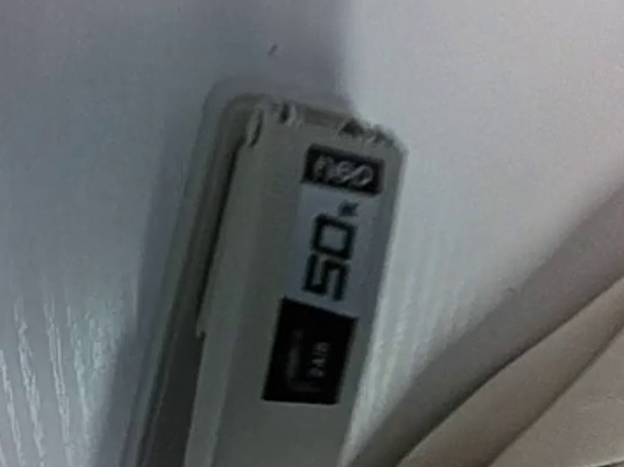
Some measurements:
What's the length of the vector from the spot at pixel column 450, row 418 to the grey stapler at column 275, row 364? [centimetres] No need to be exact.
8
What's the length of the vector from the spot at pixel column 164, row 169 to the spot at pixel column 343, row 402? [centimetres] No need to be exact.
6
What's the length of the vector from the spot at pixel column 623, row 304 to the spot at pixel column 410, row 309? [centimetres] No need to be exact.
6
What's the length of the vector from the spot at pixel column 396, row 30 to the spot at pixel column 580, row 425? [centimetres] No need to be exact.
10
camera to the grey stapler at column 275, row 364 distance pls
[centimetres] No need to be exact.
9
